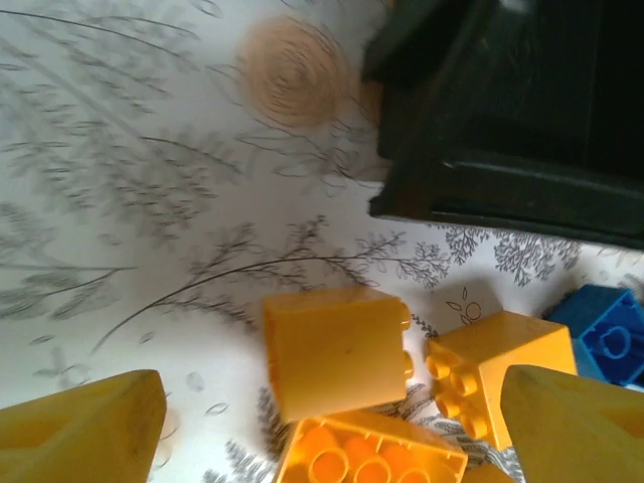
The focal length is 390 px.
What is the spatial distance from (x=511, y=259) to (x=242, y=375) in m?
0.119

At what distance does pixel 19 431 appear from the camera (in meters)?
0.070

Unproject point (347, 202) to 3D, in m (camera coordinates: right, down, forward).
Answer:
(0.008, -0.015, 0.146)

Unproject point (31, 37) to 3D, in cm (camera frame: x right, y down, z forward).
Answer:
(-9.0, -6.2, 11.8)

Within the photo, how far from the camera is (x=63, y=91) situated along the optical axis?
0.396 ft

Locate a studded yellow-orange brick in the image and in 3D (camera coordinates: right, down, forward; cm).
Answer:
(488, 367), at (5.3, 4.1, 12.7)

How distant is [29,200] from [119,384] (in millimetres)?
74

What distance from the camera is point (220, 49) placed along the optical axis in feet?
0.438

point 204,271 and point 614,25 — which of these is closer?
point 204,271

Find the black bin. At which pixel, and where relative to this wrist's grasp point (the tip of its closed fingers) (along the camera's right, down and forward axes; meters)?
(523, 112), offset (0.082, -0.089, 0.070)

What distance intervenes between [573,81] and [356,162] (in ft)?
0.353

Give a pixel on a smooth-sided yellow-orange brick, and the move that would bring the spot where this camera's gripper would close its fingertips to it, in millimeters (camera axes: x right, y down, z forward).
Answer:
(332,347), offset (0, -4, 19)

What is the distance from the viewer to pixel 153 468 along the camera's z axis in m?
0.129

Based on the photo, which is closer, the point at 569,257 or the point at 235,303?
the point at 235,303

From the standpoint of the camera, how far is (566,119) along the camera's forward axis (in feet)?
0.556

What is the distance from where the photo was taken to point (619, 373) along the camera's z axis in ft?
0.510

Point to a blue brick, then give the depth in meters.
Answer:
(609, 326), 0.155 meters

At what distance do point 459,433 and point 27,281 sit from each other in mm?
167

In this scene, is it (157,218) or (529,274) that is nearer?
(157,218)

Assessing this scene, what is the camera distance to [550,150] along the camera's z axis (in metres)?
0.168

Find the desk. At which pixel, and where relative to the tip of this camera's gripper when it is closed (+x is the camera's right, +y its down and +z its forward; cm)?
[122, 181], offset (-6.7, -5.4, 3.2)

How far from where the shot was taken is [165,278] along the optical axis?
130 mm
